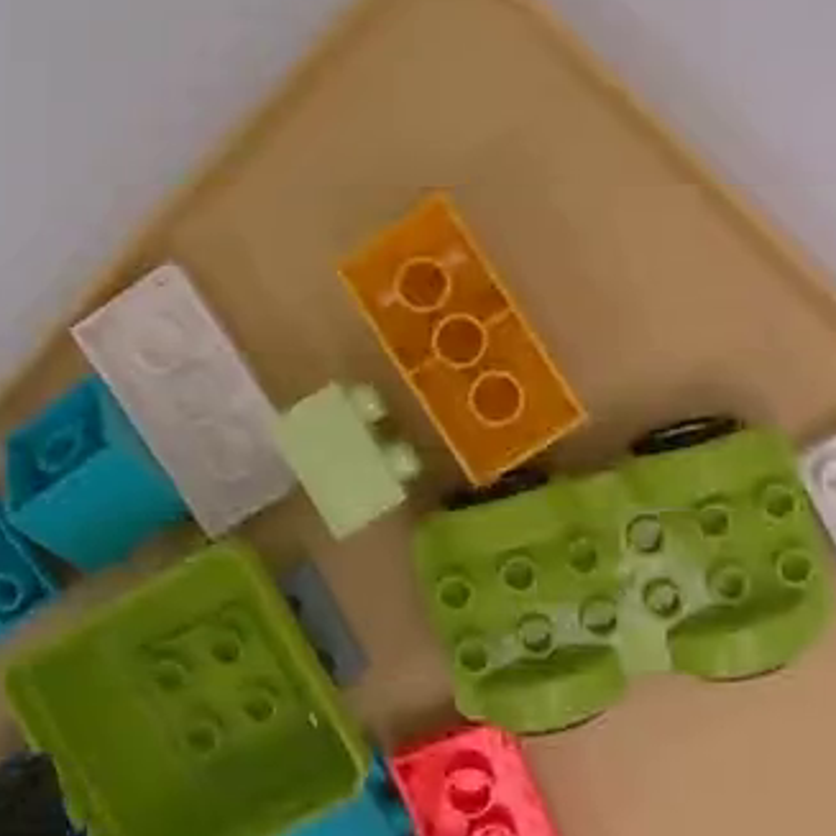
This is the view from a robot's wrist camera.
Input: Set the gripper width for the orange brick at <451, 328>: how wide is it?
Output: It measures about 3.2 centimeters.
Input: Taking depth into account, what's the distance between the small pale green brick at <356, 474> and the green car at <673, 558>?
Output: Roughly 7.8 centimeters.
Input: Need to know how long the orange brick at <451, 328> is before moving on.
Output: 6.4 centimeters, roughly.
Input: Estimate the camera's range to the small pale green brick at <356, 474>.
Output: 23.3 centimeters or so.
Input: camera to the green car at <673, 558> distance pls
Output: I'd say 24.0 centimeters.
